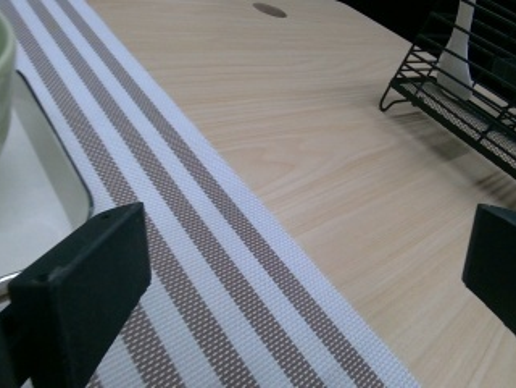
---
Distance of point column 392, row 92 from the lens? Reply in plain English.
Somewhere near 0.39 m.

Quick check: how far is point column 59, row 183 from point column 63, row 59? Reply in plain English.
roughly 0.14 m

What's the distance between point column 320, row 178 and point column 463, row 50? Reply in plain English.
Close to 0.20 m.

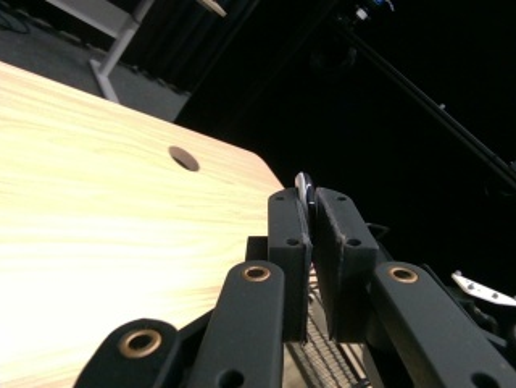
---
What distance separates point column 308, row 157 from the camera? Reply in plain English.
1.57 m from the camera.

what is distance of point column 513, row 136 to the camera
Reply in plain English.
That's 1.10 m.

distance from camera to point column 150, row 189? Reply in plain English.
0.39 m.

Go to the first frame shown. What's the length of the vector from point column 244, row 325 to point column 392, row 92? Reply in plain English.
Close to 0.33 m.

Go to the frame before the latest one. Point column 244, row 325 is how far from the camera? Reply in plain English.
Point column 244, row 325 sits about 0.15 m away.

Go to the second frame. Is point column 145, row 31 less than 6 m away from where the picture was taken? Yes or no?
yes

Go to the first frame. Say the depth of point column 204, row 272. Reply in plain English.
About 0.16 m from the camera.

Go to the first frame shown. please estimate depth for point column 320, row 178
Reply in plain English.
Approximately 0.23 m.

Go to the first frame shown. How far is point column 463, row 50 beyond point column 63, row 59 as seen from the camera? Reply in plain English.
I'd say 0.05 m.

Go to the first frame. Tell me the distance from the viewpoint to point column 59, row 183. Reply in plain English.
Roughly 0.17 m from the viewpoint.

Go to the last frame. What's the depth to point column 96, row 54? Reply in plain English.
Point column 96, row 54 sits about 2.21 m away.

